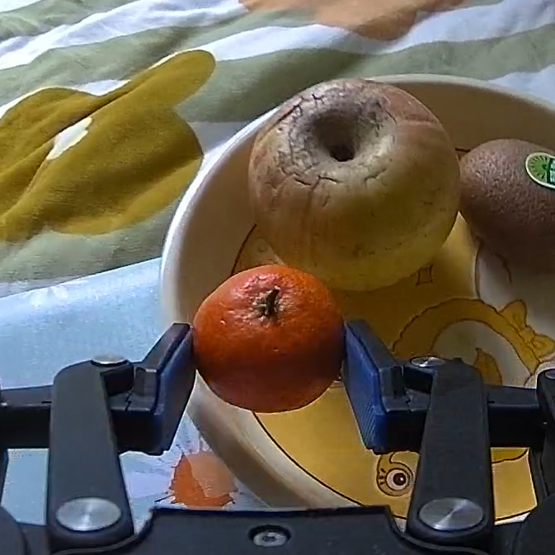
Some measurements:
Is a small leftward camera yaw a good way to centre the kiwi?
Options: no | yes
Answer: no
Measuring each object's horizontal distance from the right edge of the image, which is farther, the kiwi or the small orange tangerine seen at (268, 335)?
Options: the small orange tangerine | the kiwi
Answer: the small orange tangerine
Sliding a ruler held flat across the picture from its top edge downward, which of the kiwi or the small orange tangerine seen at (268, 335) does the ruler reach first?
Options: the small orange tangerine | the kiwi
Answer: the kiwi
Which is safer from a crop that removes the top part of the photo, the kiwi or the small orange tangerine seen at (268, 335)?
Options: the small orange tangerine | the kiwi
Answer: the small orange tangerine
